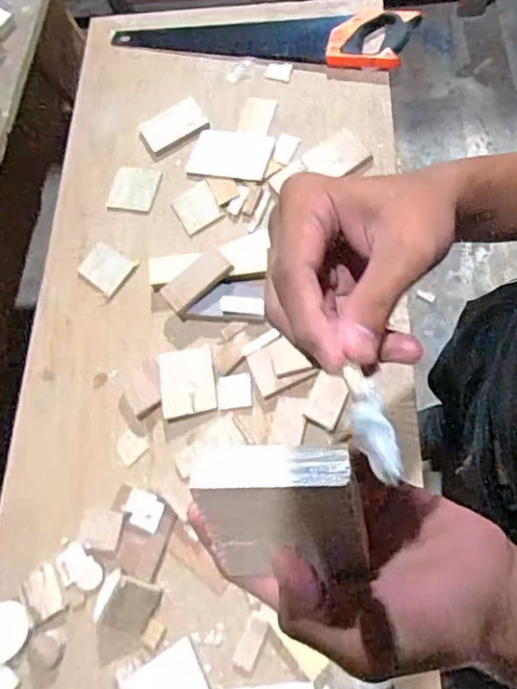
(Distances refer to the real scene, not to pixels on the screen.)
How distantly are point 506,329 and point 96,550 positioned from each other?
548mm

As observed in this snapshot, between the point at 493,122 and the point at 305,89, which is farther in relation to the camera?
the point at 493,122

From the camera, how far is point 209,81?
90.1 cm

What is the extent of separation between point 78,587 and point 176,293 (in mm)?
359

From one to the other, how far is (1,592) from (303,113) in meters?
0.74

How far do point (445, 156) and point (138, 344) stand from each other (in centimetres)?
109.7

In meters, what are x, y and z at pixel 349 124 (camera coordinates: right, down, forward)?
(0.137, -0.336, 0.813)

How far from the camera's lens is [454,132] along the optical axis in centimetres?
154.8

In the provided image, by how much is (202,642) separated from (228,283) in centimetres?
41.6

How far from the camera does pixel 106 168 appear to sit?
2.921ft

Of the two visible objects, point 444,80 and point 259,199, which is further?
point 444,80

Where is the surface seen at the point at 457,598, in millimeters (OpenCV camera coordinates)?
(89, 110, 261)

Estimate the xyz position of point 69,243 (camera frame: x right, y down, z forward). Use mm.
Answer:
(-275, -157, 882)

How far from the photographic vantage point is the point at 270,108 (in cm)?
85.6

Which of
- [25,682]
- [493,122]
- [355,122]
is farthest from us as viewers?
[493,122]

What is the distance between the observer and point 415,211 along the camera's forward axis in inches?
9.97

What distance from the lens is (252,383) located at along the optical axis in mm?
762

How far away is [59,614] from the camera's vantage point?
29.52 inches

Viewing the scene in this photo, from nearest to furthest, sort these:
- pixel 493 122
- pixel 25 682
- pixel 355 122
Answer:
pixel 25 682 < pixel 355 122 < pixel 493 122

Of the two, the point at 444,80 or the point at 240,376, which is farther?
the point at 444,80

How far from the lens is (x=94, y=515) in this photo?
76.9 cm

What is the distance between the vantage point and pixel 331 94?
847 mm

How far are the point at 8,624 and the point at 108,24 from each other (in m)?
0.90
